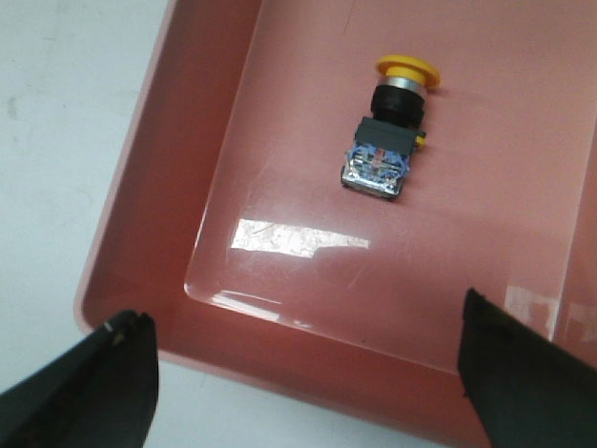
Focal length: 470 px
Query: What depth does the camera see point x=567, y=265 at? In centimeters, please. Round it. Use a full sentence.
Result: From where the picture was taken, point x=567, y=265 is about 27 centimeters away.
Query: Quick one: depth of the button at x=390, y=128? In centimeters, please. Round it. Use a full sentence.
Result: The button at x=390, y=128 sits 27 centimeters from the camera.
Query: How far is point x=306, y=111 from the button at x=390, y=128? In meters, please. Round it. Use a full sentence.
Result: The direct distance between point x=306, y=111 and the button at x=390, y=128 works out to 0.06 meters.
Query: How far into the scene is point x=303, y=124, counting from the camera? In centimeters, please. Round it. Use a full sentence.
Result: Looking through the camera, point x=303, y=124 is about 30 centimeters away.
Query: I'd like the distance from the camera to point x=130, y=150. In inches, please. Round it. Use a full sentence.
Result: The camera sees point x=130, y=150 at a depth of 8 inches.
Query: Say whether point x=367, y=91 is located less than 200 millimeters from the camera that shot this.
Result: No
